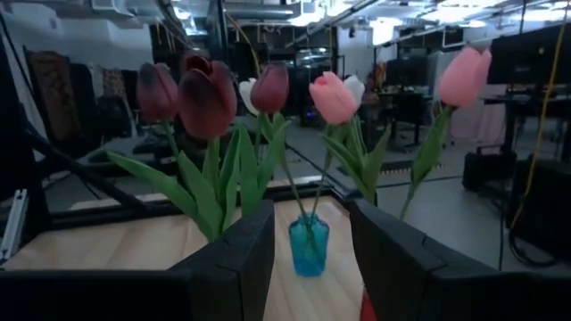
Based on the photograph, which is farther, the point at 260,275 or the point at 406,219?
the point at 406,219

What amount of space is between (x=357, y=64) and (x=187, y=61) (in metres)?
5.617

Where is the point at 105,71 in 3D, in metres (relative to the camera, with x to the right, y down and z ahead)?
(-3.038, -1.489, 4.783)

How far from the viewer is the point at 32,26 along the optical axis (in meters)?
4.276

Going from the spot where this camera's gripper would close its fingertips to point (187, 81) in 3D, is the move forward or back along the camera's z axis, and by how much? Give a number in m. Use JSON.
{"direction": "forward", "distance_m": 0.043}

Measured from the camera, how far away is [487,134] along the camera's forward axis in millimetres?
4358

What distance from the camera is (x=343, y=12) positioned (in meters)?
4.980

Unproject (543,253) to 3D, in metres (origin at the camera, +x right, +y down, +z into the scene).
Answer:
(1.651, 0.598, 1.856)

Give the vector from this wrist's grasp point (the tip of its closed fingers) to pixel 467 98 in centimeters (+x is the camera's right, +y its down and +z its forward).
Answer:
(13.9, -7.1, 13.1)

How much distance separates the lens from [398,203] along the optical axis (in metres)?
2.696

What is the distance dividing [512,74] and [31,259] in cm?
318.1

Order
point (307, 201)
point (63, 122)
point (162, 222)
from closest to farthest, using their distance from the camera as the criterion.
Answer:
point (162, 222)
point (307, 201)
point (63, 122)

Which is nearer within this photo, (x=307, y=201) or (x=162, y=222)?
(x=162, y=222)

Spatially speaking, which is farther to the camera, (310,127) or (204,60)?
(310,127)

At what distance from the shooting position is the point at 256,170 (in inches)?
10.50

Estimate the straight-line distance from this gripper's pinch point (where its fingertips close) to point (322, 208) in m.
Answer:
0.643

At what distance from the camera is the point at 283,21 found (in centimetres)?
520.2

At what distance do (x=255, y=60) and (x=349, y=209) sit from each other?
36.55 inches

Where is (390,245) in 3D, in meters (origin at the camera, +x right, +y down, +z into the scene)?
(0.026, 0.021, 0.074)

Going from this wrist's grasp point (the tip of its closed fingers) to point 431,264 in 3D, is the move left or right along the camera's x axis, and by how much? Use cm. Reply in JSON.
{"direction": "right", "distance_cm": 2.0}

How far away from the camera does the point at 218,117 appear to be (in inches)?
6.45

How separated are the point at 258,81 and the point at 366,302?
1.013ft

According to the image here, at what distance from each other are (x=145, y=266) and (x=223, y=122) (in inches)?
18.42

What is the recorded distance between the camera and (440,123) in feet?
0.852

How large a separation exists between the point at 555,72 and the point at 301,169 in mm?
2472

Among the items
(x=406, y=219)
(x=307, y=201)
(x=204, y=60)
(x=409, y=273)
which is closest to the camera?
(x=409, y=273)

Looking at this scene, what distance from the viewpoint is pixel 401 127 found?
479.2 centimetres
